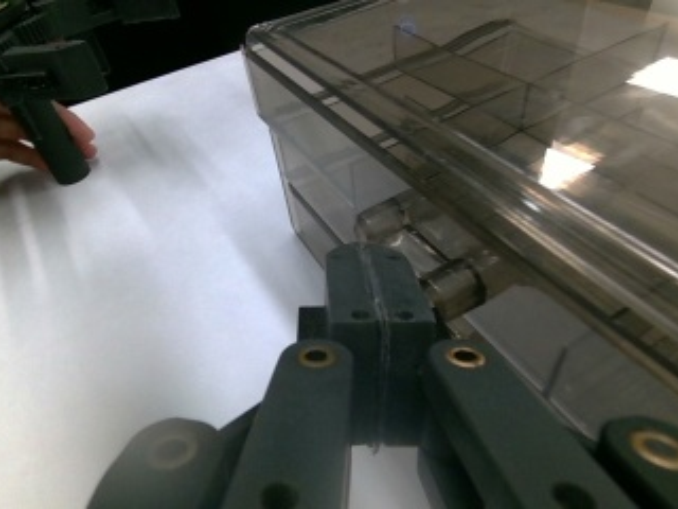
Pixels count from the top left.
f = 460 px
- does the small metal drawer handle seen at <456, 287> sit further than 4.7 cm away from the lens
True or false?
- true
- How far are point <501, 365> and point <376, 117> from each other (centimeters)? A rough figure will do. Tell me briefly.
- roughly 6 cm
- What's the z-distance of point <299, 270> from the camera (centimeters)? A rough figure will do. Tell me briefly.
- About 23 cm.
